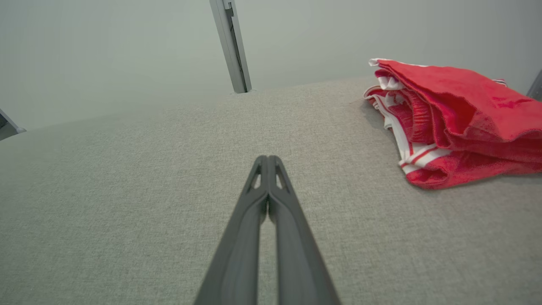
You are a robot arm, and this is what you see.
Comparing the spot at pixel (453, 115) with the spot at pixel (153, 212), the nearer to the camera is the spot at pixel (453, 115).
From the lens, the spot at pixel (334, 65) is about 67.1 centimetres away.
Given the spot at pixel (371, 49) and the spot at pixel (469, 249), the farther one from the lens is the spot at pixel (371, 49).
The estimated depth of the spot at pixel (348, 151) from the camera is 23.9 centimetres.
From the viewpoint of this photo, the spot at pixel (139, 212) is 21.2 centimetres away.
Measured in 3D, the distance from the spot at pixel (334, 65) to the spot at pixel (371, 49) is 11.7 centimetres.
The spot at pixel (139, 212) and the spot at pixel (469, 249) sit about 29.2 centimetres from each other.
